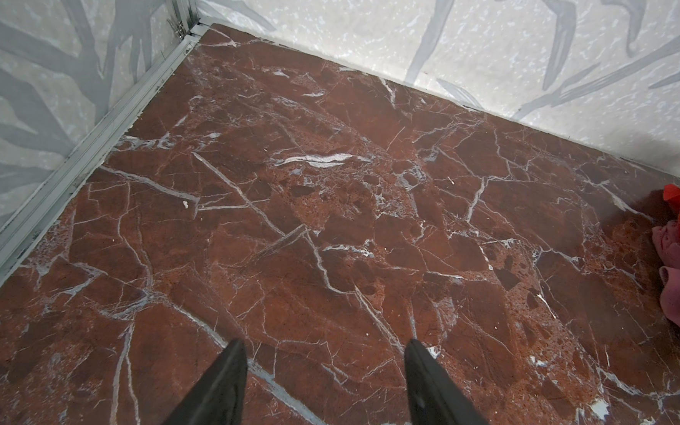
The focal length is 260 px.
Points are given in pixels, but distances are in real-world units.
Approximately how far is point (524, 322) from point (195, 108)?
44.6 cm

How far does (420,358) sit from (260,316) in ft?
0.601

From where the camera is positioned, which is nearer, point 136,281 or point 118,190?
point 136,281

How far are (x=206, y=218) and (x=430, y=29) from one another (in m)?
0.402

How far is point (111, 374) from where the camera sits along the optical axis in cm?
19.1

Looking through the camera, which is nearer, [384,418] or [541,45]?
[384,418]

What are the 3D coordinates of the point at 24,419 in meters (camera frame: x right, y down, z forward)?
(-0.218, 0.134, 0.170)

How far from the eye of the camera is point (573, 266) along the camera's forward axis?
1.108 feet

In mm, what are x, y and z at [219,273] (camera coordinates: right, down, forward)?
(-114, 53, 239)

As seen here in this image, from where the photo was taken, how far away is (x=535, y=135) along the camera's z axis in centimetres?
44.1

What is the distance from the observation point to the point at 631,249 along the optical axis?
37.2cm

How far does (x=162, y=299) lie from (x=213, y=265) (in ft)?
0.154

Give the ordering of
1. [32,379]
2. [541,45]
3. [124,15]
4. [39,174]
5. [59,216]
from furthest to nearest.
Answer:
[541,45] → [124,15] → [39,174] → [59,216] → [32,379]

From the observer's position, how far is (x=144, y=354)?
7.91 inches

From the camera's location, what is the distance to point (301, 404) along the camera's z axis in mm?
211

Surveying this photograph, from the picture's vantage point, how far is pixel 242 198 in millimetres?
277

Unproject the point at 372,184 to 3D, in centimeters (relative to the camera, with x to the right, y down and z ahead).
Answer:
(3.9, -3.2, 32.3)

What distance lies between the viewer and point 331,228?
28.5 centimetres

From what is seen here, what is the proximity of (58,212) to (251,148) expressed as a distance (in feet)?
0.621

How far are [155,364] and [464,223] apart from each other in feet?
1.124

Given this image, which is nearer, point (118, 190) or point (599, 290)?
point (118, 190)

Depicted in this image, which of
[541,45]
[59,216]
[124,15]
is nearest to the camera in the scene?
[59,216]

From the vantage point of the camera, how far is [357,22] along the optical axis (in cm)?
40.0
